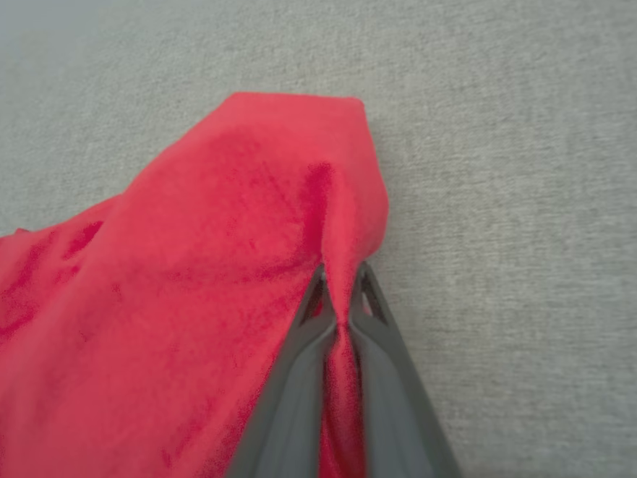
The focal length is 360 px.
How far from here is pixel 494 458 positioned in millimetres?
98

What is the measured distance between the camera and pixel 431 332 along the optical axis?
114mm

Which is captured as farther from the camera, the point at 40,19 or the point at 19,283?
the point at 40,19

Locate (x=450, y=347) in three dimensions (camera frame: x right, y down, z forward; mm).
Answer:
(42, 34, 111)

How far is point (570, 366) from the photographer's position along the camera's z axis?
9.9 cm

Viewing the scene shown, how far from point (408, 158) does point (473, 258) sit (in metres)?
0.046

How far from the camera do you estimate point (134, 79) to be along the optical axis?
217 mm

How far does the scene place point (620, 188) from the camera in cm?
11.1

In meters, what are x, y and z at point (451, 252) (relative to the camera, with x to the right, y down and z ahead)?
(0.045, 0.004, 0.120)

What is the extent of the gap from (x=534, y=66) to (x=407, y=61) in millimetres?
51

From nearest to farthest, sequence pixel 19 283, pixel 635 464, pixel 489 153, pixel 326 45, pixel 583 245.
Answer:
pixel 635 464 → pixel 583 245 → pixel 489 153 → pixel 19 283 → pixel 326 45

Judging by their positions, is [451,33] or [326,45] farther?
[326,45]

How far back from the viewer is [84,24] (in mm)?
280

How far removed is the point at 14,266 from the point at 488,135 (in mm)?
203

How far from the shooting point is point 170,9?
24.2 centimetres

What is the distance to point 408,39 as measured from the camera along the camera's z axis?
0.530ft

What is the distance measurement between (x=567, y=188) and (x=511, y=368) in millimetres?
63

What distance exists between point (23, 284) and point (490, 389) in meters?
0.186

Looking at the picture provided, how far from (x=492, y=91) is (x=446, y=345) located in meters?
0.100

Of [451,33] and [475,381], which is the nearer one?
[475,381]

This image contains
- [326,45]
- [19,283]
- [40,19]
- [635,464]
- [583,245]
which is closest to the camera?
[635,464]

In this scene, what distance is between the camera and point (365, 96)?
0.156 metres

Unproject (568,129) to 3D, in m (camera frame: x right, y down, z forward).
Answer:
(0.089, -0.039, 0.124)
